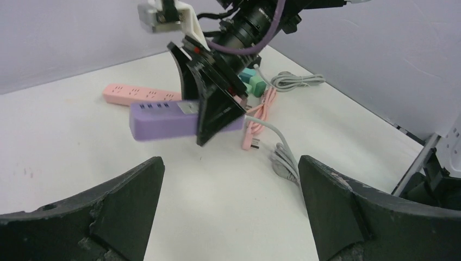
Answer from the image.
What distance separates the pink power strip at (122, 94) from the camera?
Maybe 20.8 inches.

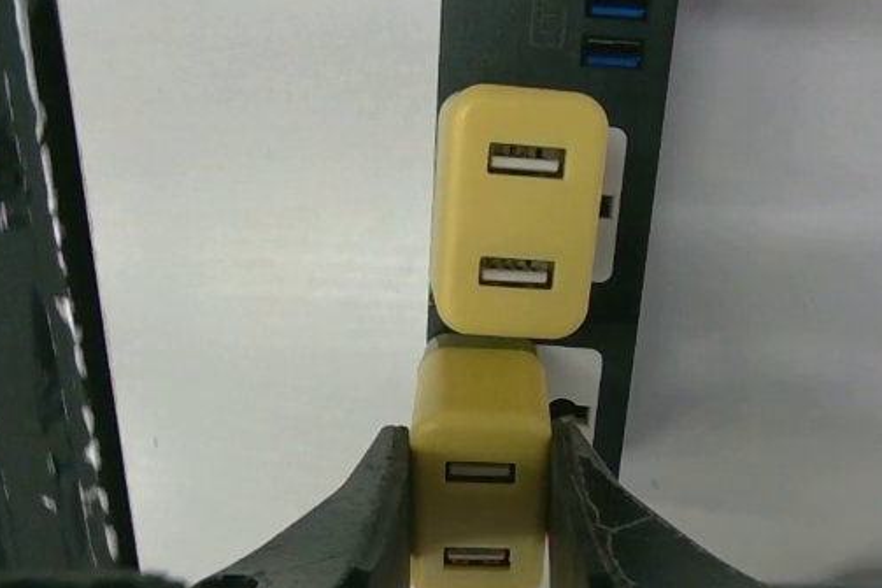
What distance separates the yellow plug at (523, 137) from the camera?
Maybe 4.8 inches.

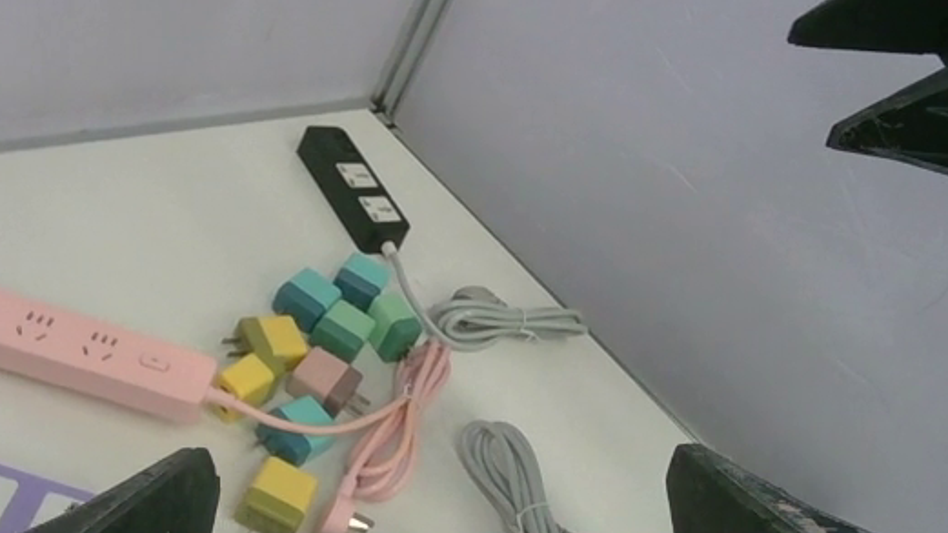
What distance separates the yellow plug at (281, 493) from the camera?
Maybe 20.5 inches.

